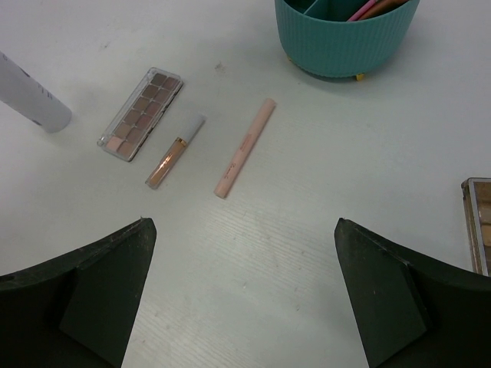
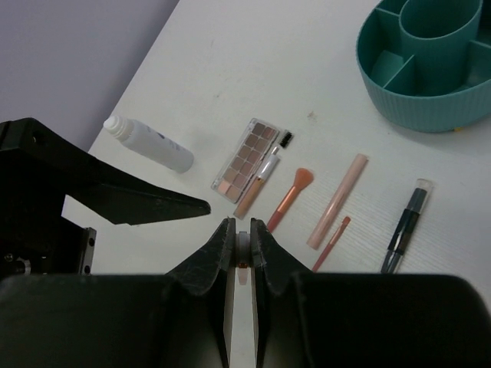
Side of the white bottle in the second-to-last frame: left.
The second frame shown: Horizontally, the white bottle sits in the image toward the left.
